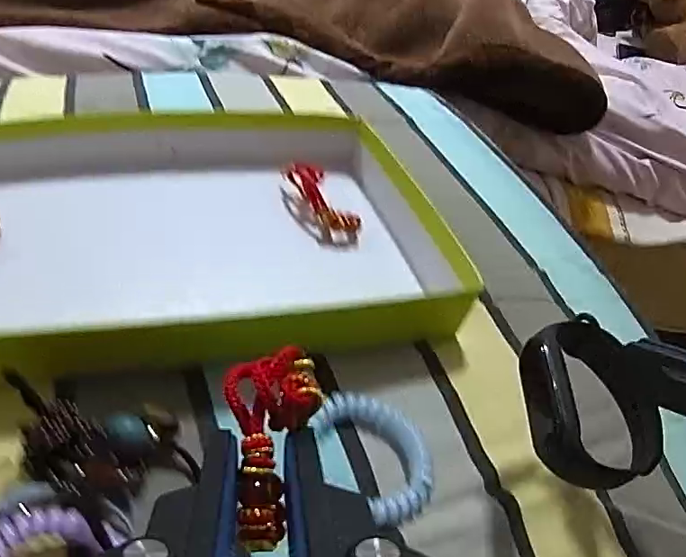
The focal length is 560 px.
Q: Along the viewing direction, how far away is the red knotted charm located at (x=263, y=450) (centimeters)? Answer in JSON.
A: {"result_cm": 11.5}
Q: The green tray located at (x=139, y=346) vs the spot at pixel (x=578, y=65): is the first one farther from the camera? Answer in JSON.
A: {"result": false}
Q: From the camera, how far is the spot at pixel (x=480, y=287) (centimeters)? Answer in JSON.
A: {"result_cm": 23.9}
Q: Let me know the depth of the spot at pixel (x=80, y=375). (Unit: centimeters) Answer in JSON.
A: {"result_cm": 18.8}
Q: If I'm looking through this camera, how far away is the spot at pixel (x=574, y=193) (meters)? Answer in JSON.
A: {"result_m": 0.700}
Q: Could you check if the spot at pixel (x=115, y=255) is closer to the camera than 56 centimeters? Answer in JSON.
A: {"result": true}
